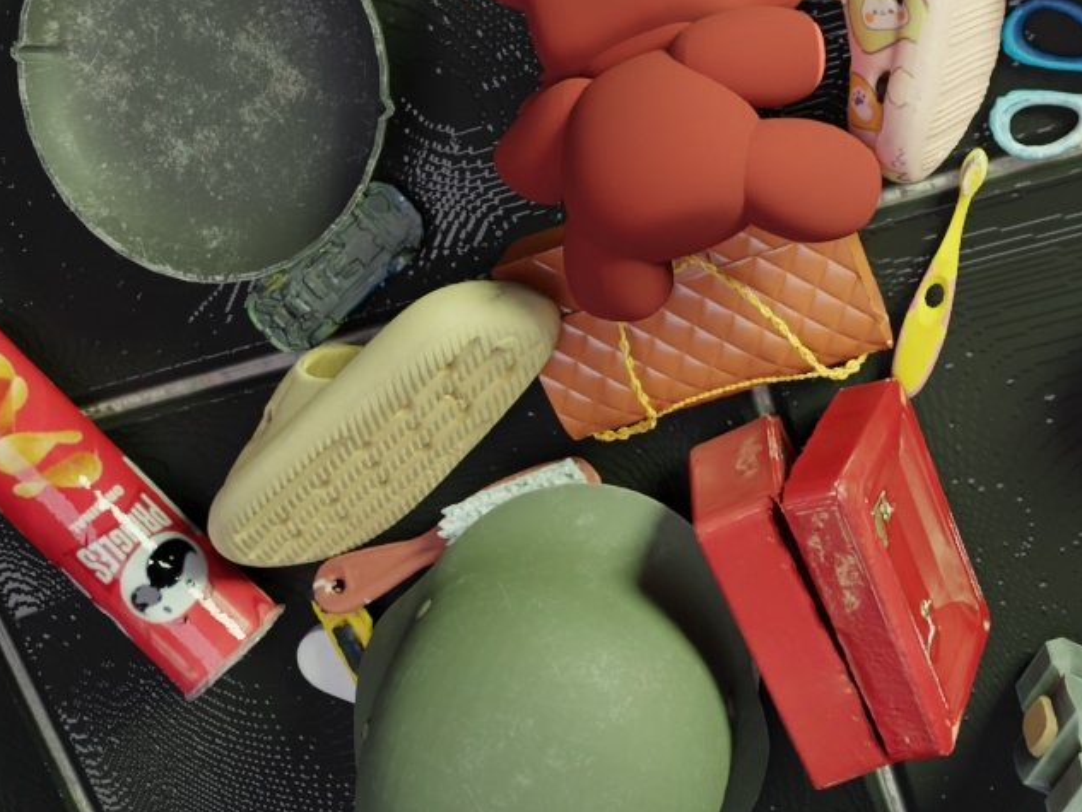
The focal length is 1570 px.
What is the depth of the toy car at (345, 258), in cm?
82.0
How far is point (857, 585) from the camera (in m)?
0.716
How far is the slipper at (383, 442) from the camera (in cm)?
79.9
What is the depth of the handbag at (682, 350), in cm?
78.2
